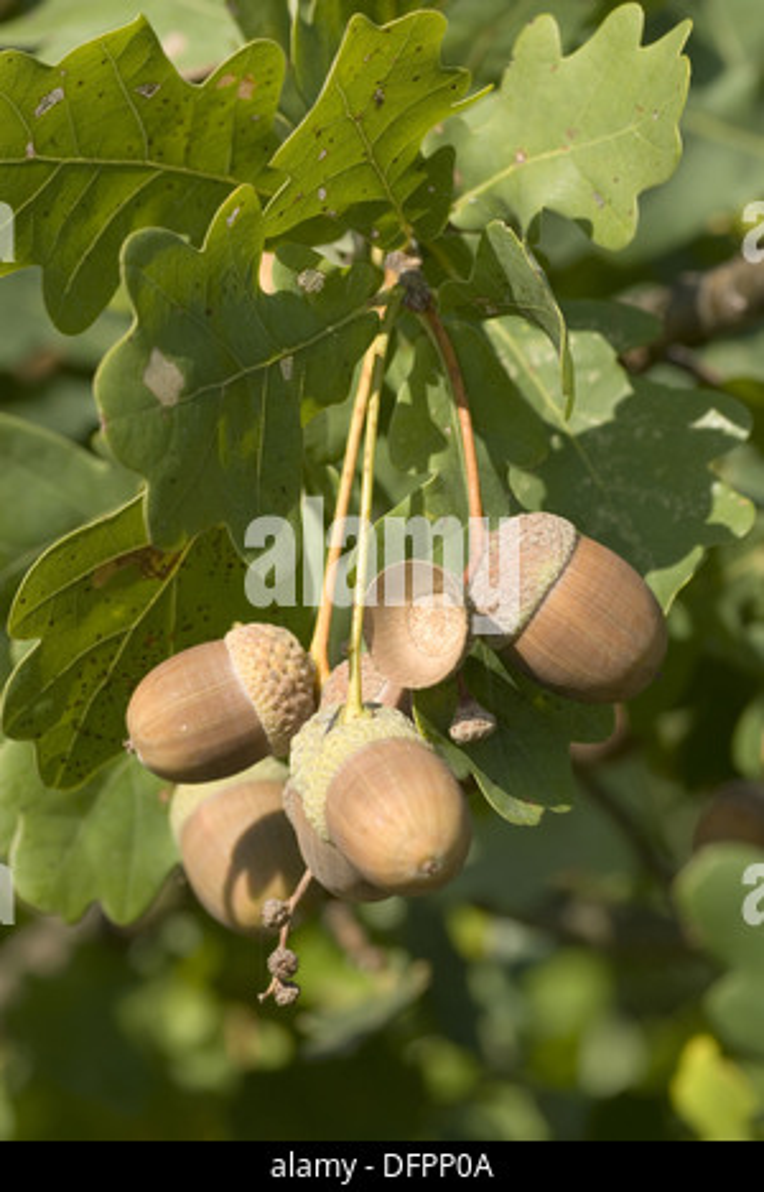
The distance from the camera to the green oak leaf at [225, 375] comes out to 37.5 centimetres.
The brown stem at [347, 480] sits 39.1 centimetres from the camera.
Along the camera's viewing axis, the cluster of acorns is 35.8 centimetres out.
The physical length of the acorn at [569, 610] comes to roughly 2.9 centimetres.
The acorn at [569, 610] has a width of 2.0 centimetres.
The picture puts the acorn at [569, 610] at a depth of 37.4 centimetres.
